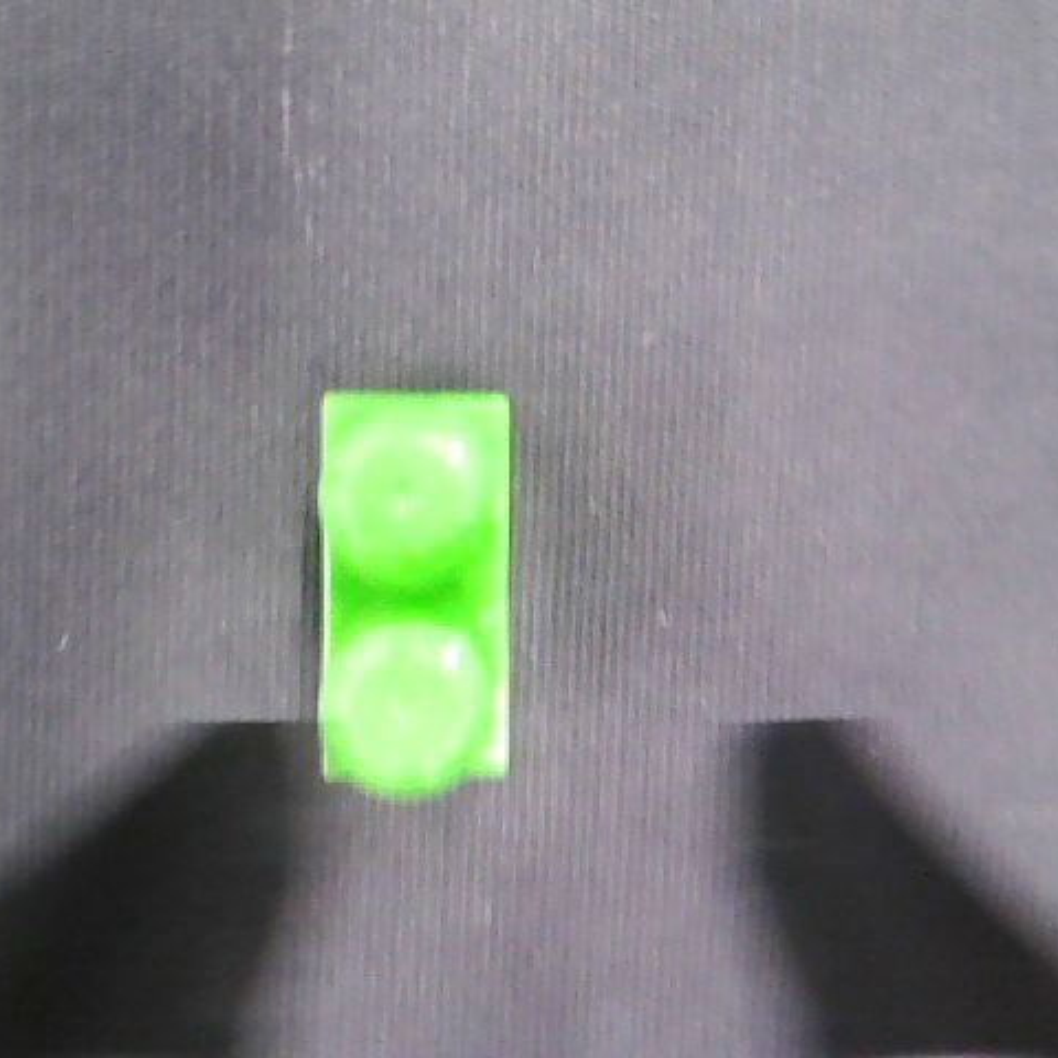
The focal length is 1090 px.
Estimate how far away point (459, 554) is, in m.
0.177
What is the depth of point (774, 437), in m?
0.211
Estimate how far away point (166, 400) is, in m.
0.213
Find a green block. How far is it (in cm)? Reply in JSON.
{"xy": [415, 594], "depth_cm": 18.1}
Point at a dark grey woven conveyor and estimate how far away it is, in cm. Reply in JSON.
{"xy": [937, 329], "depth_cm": 20.8}
